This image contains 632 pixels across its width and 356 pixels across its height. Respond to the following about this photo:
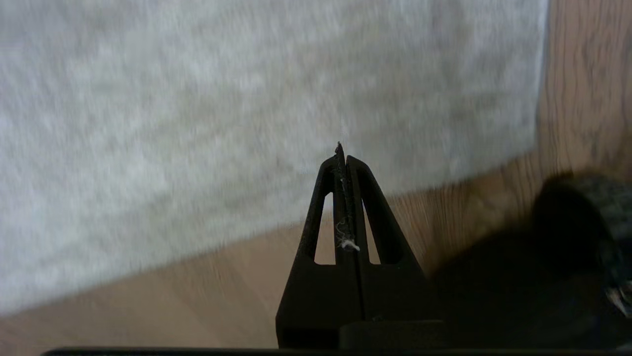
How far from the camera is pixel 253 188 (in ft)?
1.410

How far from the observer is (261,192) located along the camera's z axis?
435mm

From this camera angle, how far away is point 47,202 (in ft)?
1.381

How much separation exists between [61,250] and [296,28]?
46.9 centimetres

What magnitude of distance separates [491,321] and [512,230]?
0.211 meters

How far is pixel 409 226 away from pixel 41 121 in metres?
0.500

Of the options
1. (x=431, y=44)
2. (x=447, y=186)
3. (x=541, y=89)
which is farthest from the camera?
(x=447, y=186)

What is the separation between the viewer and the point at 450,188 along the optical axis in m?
0.470

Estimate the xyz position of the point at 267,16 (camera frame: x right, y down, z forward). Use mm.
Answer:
(-48, -162, 313)

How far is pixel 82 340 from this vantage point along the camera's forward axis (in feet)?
2.012

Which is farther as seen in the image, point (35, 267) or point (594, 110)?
point (35, 267)

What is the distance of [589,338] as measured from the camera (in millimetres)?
290

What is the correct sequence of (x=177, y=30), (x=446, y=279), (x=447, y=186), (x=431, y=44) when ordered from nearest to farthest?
(x=177, y=30)
(x=431, y=44)
(x=447, y=186)
(x=446, y=279)

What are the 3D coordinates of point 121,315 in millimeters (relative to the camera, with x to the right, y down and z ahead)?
(-358, 248, 581)

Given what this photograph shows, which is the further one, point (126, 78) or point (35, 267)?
point (35, 267)

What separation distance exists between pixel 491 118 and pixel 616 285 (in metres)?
0.213

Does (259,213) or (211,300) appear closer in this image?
(259,213)

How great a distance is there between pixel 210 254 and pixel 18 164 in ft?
0.875

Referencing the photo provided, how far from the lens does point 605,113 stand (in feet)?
1.374

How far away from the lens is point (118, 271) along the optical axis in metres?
0.510

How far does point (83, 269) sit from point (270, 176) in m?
0.350

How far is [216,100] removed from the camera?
1.175 ft

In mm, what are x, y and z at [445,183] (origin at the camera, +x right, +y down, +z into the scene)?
(174, 4, 430)
